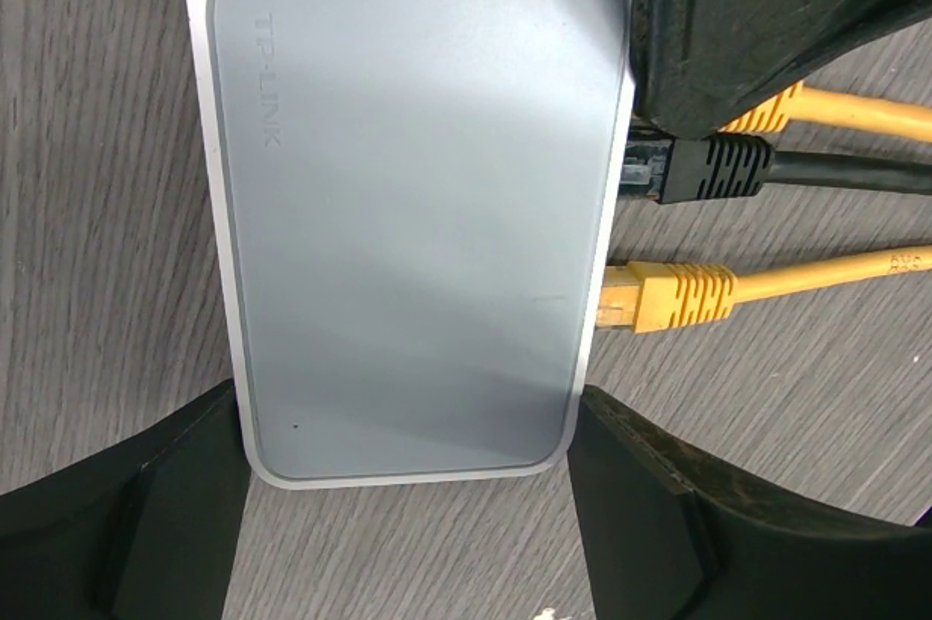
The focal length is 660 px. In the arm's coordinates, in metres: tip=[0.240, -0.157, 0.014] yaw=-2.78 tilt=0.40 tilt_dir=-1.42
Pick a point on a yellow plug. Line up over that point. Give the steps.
Yellow plug: pixel (657, 295)
Spot straight below the gripper: (404, 392)
Gap right in the picture ≈ 0.052 m
Gap up in the picture ≈ 0.026 m
Picture right, in the arm's axes = (cos(yaw), sin(yaw)) = (cos(-2.78), sin(-2.78)) = (-0.935, -0.354)
Picture up, in the arm's axes = (-sin(yaw), cos(yaw)) = (0.354, -0.935)
Move = gap right × picture right + gap up × picture up = 0.052 × (-0.935, -0.354) + 0.026 × (0.354, -0.935) = (-0.039, -0.043) m
New position = tip + move = (0.240, -0.157) + (-0.039, -0.043) = (0.201, -0.200) m
Distance to move = √((-0.039)² + (-0.043)²) = 0.058 m
Lined up already (within 0.02 m)? 0.058 ≥ 0.02, so no
